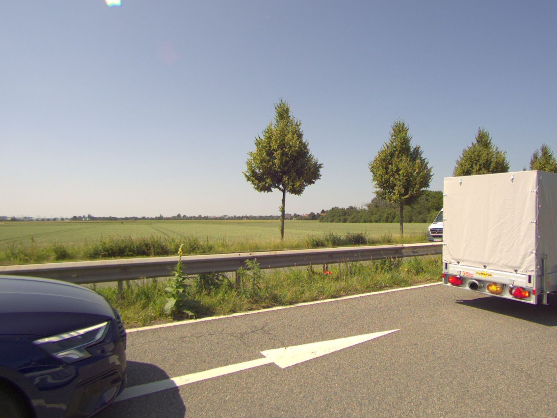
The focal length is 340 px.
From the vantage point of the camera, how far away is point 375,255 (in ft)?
25.3

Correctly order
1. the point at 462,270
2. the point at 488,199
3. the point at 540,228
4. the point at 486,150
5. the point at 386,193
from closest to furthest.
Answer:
1. the point at 540,228
2. the point at 488,199
3. the point at 462,270
4. the point at 386,193
5. the point at 486,150

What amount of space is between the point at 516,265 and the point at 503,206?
0.83 meters

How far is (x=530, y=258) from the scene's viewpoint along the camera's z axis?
465cm

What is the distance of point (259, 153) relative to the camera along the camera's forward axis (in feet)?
72.9

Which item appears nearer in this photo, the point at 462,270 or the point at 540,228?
the point at 540,228

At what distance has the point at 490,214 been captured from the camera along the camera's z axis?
5.10m

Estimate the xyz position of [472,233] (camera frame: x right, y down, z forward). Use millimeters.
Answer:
(3036, 368, 5347)

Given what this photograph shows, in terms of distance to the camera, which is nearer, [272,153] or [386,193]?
[272,153]

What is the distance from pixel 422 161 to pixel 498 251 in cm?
2715

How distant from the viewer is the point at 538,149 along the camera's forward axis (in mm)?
41846

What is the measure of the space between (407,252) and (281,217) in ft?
52.4

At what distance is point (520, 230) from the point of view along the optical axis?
15.5 feet

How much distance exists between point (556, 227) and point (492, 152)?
113 ft

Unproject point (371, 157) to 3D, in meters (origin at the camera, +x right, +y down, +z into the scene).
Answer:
(8.49, -4.49, 31.26)

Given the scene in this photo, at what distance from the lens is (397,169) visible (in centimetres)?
2802

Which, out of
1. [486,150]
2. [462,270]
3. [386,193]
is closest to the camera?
[462,270]

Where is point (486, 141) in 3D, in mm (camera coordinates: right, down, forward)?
(21702, -6729, 35547)

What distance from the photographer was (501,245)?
4991mm

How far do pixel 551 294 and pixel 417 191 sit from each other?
25.2 meters

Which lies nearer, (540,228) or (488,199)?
(540,228)

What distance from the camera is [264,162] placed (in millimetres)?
22200

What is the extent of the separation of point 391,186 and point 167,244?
19811 millimetres
